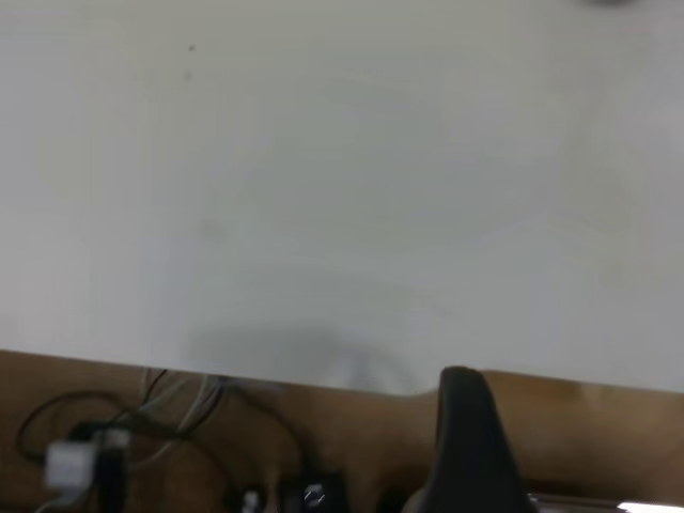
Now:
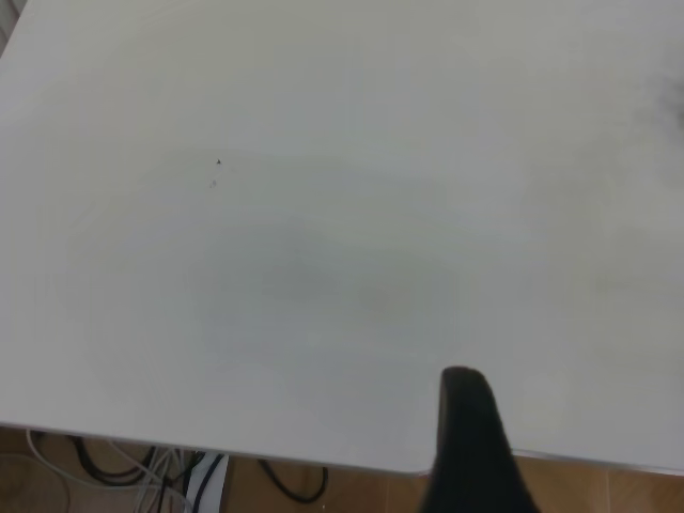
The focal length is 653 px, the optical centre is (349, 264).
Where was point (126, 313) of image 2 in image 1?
[109, 234]
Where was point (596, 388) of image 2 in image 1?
[600, 309]
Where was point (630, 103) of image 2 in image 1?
out of view
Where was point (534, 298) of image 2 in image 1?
[544, 212]
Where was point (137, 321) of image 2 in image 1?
[121, 242]
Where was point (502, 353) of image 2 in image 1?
[505, 273]
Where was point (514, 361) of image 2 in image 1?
[517, 282]
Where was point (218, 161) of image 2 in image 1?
[193, 49]
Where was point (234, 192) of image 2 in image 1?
[214, 89]
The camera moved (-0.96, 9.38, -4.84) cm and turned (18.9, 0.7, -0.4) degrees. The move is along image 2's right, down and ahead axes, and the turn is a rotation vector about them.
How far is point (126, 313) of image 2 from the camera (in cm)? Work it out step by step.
In image 1: (109, 234)
Lens distortion: small
With the camera's turn undone = (109, 234) rotated by (-18.9, -0.7, 0.4) degrees = (89, 453)
Disparity in y = 453 - 313 = 140 px
Pixels from centre = 453 - 264 = 189 px
Depth = (focal length · move down - pixels from centre · move ahead) / disparity = (653 · 9.38 - 189 · (-4.84)) / 140 = (6125.14 - (-914.76)) / 140 = 7039.9 / 140 = 50.3 cm
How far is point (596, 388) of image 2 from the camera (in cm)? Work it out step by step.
In image 1: (600, 309)
Lens distortion: small
With the camera's turn undone = (600, 309) rotated by (-18.9, -0.7, 0.4) degrees = (610, 540)
Disparity in y = 540 - 388 = 152 px
Pixels from centre = 540 - 264 = 276 px
Depth = (focal length · move down - pixels from centre · move ahead) / disparity = (653 · 9.38 - 276 · (-4.84)) / 152 = (6125.14 - (-1335.84)) / 152 = 7460.98 / 152 = 49.1 cm
